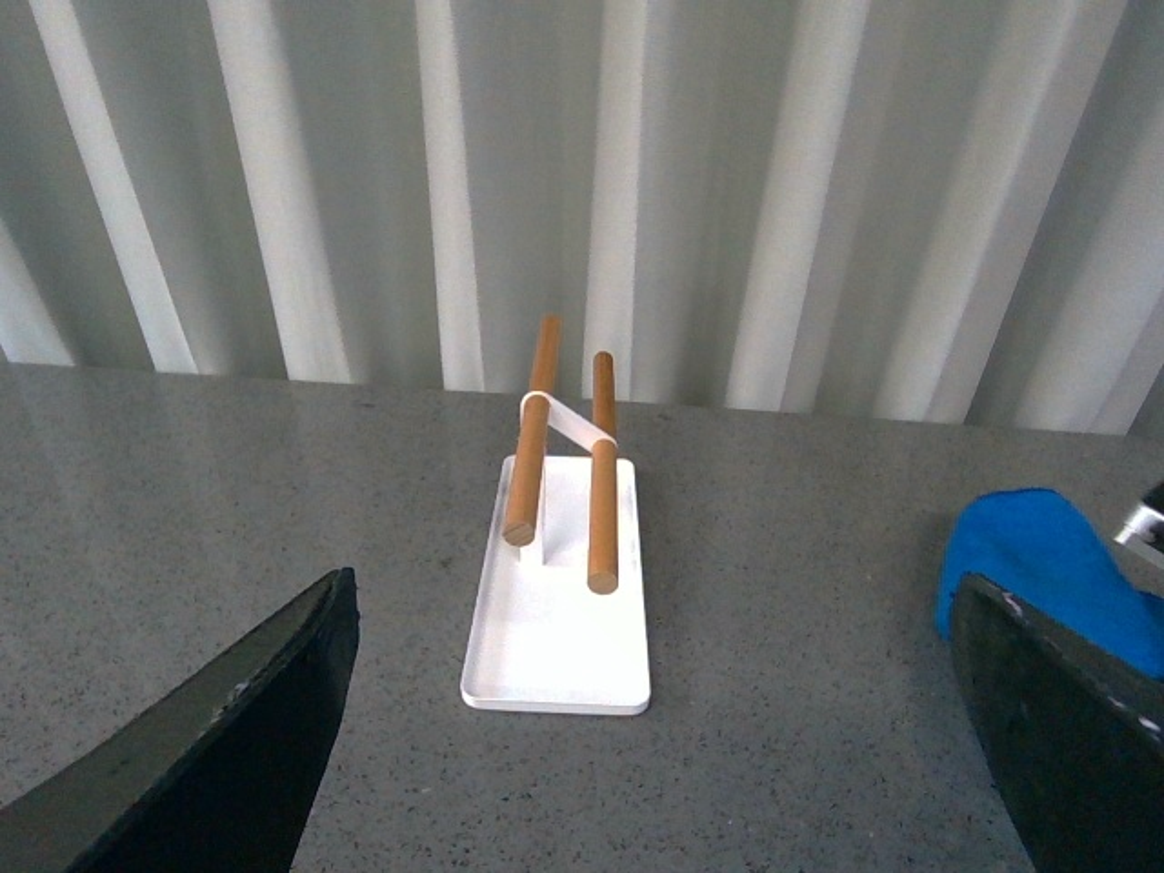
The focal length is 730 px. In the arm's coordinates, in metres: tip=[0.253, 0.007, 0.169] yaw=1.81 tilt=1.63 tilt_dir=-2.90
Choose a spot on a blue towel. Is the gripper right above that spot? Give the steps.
Blue towel: pixel (1028, 541)
Where the gripper would land: below the picture
Offset right in the picture ≈ 0.271 m
Offset up in the picture ≈ 0.289 m
Picture right, in the arm's axes = (cos(yaw), sin(yaw)) = (cos(1.81), sin(1.81)) = (-0.237, 0.972)
Picture up, in the arm's axes = (-sin(yaw), cos(yaw)) = (-0.972, -0.237)
Move = offset right × picture right + offset up × picture up = 0.271 × (-0.237, 0.972) + 0.289 × (-0.972, -0.237) = (-0.345, 0.195) m
Target = tip + move = (0.253, 0.007) + (-0.345, 0.195) = (-0.092, 0.202) m
Length of the move = √((-0.345)² + 0.195²) = 0.396 m
Lined up (within 0.02 m)? 0.396 ≥ 0.02, so no
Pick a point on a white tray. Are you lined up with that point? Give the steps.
White tray: pixel (555, 646)
Where the gripper would land: below the picture
Offset right in the picture ≈ -0.018 m
Offset up in the picture ≈ 0.262 m
Picture right, in the arm's axes = (cos(yaw), sin(yaw)) = (cos(1.81), sin(1.81)) = (-0.237, 0.972)
Picture up, in the arm's axes = (-sin(yaw), cos(yaw)) = (-0.972, -0.237)
Move = offset right × picture right + offset up × picture up = -0.018 × (-0.237, 0.972) + 0.262 × (-0.972, -0.237) = (-0.250, -0.080) m
Target = tip + move = (0.253, 0.007) + (-0.250, -0.080) = (0.003, -0.073) m
Length of the move = √((-0.250)² + (-0.080)²) = 0.262 m
Lined up (within 0.02 m)? 0.262 ≥ 0.02, so no
